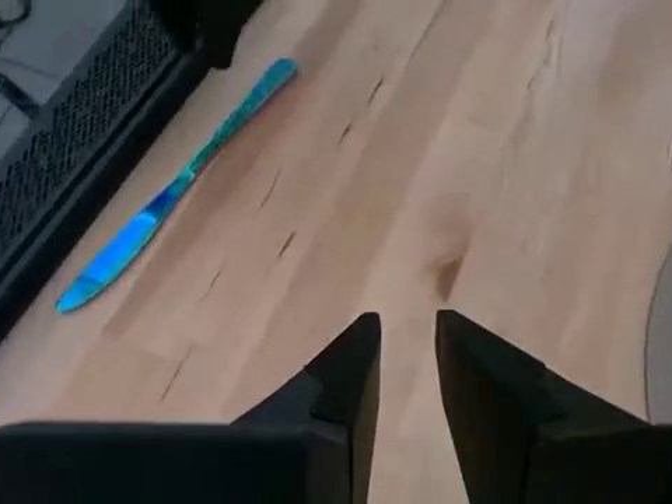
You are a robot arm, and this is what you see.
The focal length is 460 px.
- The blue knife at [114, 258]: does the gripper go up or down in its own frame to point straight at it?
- Down
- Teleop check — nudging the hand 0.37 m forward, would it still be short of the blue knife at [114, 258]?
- No
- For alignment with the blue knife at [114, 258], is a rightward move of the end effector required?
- No
